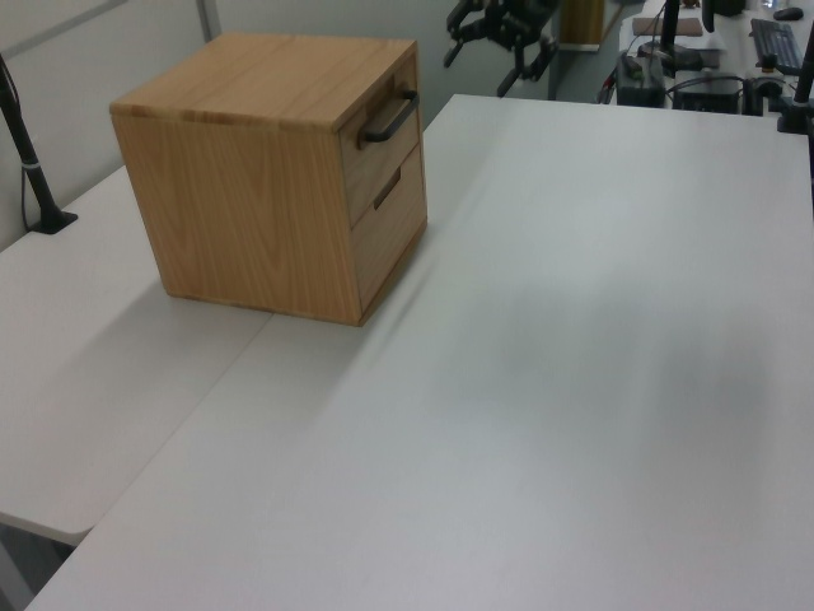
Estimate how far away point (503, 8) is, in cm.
100.6
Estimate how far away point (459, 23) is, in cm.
102.2
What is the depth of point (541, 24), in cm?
100.3
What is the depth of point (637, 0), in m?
0.85
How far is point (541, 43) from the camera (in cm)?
104.8
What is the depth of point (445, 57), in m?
1.06
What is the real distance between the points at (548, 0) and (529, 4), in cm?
2.4
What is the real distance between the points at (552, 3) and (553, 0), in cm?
0.4
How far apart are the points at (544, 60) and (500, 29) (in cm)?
8.0
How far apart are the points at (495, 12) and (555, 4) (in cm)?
7.8
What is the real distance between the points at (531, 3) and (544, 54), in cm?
9.0
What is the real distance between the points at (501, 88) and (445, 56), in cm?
9.5
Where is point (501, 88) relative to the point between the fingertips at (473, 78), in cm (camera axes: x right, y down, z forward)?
4.0, 1.2, 0.8
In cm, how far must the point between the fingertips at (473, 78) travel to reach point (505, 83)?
4.5
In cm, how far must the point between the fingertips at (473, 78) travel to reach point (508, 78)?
4.8
